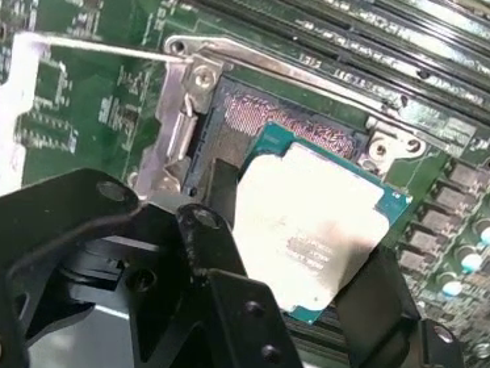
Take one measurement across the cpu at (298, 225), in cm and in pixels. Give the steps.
Physical size ≈ 4.2 cm
Endpoints: (236, 188), (361, 263)
Size in the image = √((361 − 236)² + (263 − 188)²) = 146 px
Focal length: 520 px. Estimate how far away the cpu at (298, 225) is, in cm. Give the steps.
Distance = focal length × physical size ÷ size in the image = 520 × 4.2 ÷ 146 = 15.0 cm
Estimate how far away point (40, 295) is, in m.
0.091
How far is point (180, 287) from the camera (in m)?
0.100
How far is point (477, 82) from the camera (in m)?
0.183
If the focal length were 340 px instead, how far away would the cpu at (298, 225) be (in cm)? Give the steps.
Distance = focal length × physical size ÷ size in the image = 340 × 4.2 ÷ 146 = 9.8 cm
